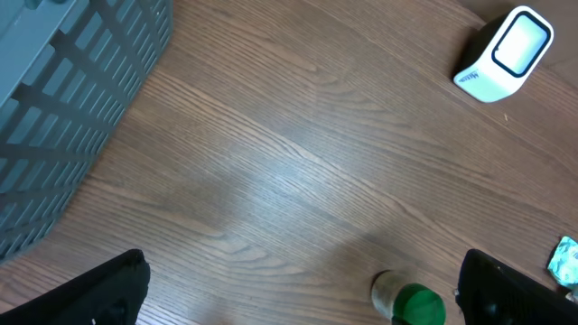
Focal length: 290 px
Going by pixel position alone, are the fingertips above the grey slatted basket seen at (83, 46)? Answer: no
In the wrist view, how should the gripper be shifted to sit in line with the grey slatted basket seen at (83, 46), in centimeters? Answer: left by 13.7 / up by 5.7
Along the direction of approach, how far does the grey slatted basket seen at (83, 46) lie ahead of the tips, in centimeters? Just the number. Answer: 13.6
